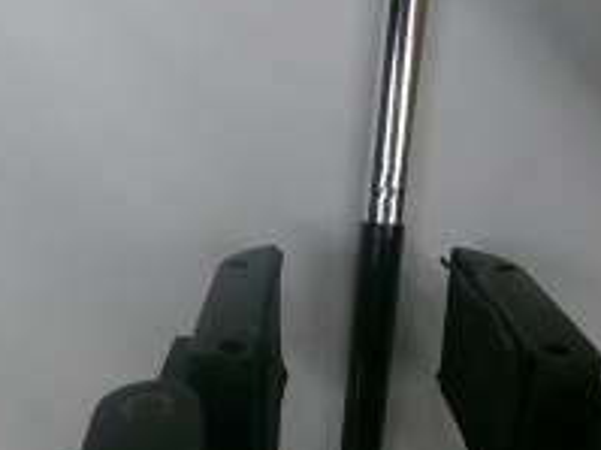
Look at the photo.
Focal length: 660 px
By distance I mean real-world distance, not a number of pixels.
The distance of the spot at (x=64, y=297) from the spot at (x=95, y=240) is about 12 mm.
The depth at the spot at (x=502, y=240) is 114 mm.
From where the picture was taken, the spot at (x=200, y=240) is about 118 mm away.
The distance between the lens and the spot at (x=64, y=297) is 120 mm.
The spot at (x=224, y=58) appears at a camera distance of 114 mm.
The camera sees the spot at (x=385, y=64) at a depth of 111 mm.
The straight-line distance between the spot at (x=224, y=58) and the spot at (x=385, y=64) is 27 mm.
